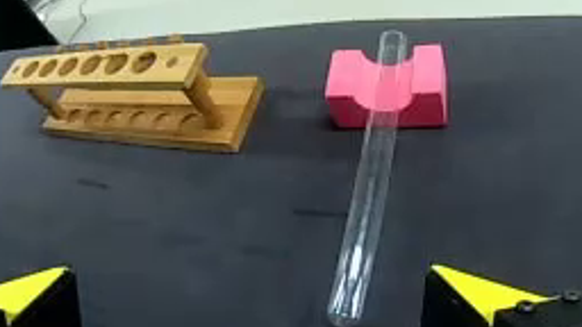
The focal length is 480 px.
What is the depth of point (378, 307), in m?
0.25
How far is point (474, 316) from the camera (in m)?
0.08
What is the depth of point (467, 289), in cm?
9.0
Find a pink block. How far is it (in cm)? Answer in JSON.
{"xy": [421, 101], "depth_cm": 30.3}
